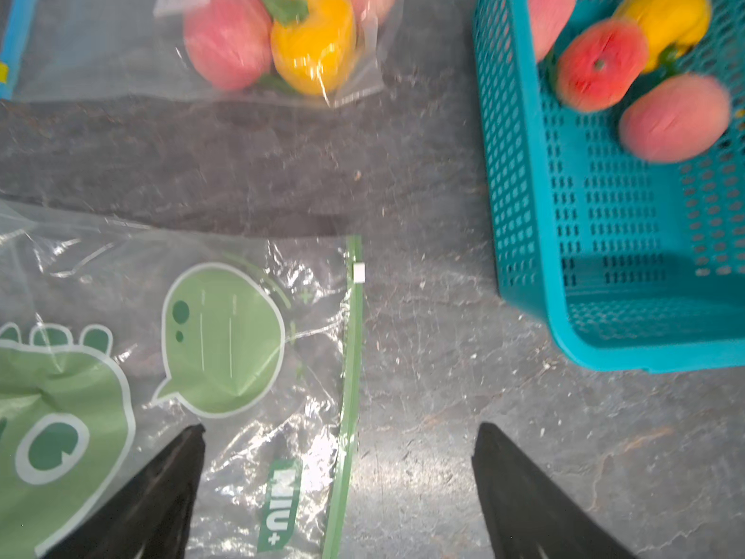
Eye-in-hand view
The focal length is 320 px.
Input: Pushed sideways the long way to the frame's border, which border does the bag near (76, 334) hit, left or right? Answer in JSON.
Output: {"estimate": "right"}
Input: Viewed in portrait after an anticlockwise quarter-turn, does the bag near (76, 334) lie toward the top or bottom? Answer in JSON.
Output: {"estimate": "bottom"}
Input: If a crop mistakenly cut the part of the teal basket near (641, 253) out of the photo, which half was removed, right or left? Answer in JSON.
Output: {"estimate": "right"}
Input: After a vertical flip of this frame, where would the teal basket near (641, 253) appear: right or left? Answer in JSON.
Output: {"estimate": "right"}
